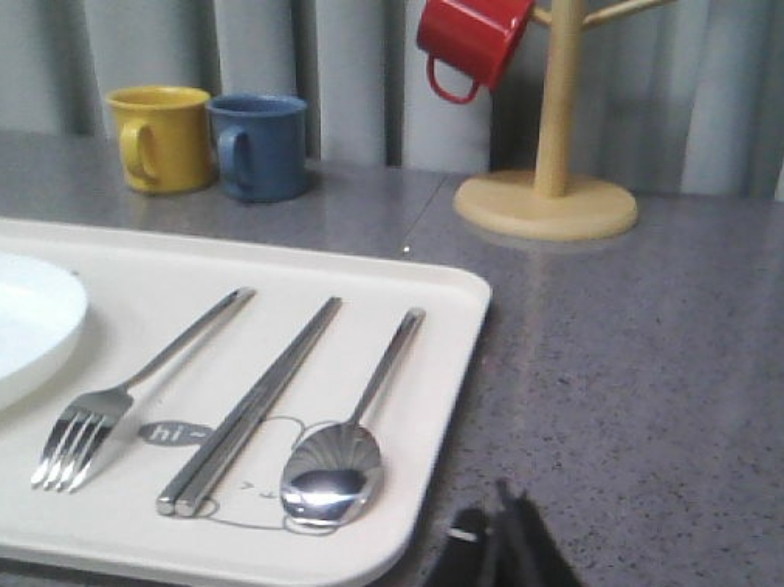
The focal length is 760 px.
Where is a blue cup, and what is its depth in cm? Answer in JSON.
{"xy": [257, 127], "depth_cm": 57.1}
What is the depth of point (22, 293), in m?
0.411
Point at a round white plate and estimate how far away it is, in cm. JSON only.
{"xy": [41, 301], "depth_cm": 40.6}
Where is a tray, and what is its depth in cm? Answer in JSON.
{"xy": [151, 282], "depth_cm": 45.2}
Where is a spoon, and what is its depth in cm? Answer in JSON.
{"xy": [332, 473], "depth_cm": 29.1}
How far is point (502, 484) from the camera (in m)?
0.307
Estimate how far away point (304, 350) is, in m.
0.388
